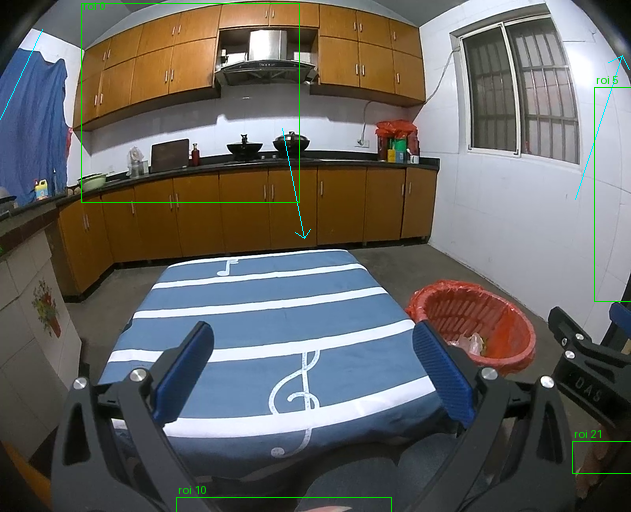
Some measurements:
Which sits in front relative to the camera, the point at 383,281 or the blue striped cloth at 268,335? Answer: The blue striped cloth at 268,335.
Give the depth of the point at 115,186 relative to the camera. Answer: Around 4.7 feet.
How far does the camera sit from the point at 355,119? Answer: Around 7.2 feet.
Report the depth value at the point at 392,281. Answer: Around 5.2 feet.
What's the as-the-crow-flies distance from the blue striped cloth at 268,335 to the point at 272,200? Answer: Around 5.1 feet.
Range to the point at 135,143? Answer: Around 5.8 feet.
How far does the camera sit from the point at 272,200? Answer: Around 5.9 feet.
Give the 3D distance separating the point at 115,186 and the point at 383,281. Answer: Around 7.4 feet.
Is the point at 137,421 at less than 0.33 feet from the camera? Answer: Yes.
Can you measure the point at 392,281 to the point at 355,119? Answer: Around 5.7 feet.
